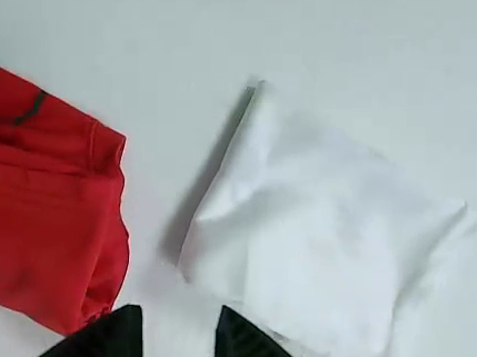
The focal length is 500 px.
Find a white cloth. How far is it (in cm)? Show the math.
Position in the image: (311, 237)
Endpoints: (216, 177), (413, 294)
Apparent span = √((413 - 216)² + (294 - 177)²) = 229 px
Real span ≈ 15.1 cm
Distance = focal length · real span / apparent span = 500 · 15.1 / 229 = 33.0 cm
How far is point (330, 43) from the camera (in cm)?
33.4
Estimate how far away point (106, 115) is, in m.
0.300
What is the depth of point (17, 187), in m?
0.259
